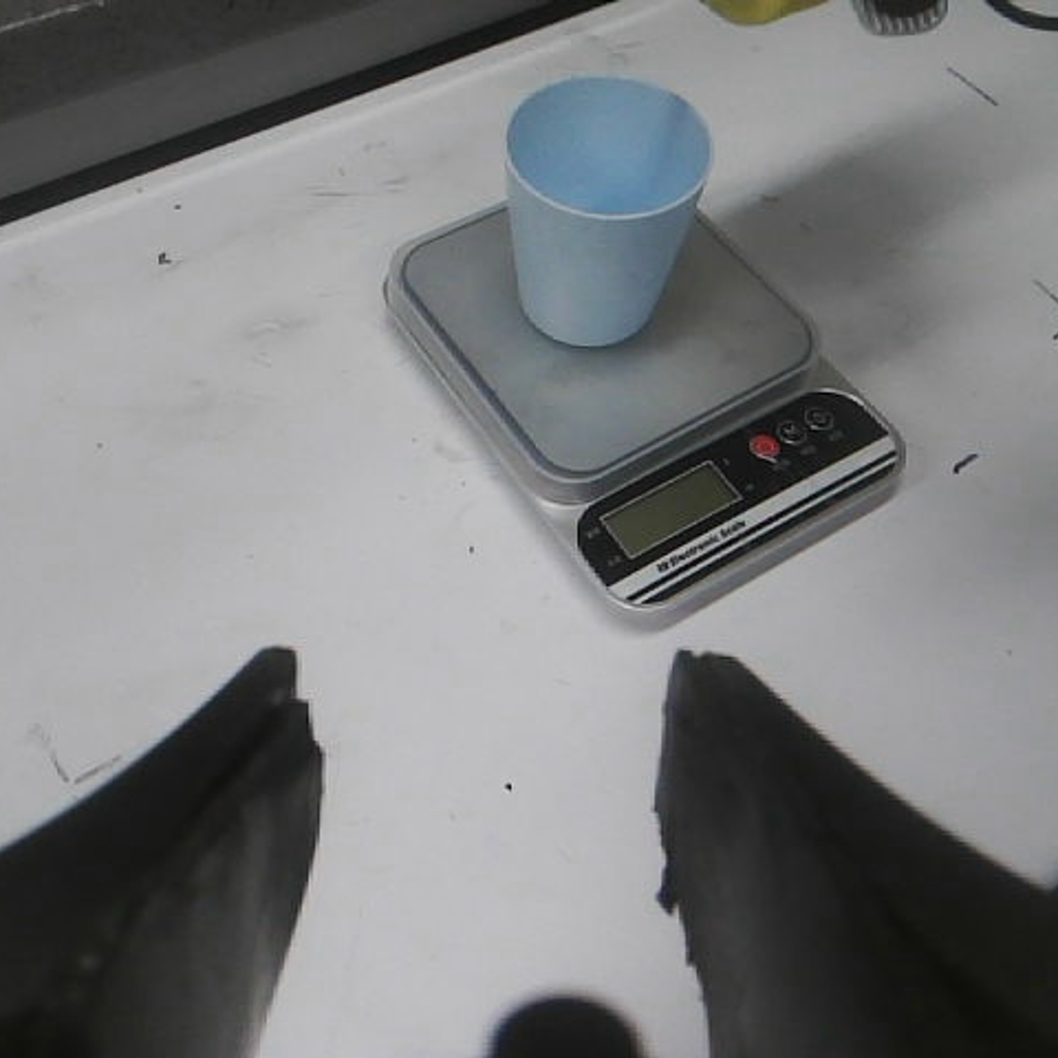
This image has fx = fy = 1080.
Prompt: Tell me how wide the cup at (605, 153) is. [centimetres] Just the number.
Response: 6.5

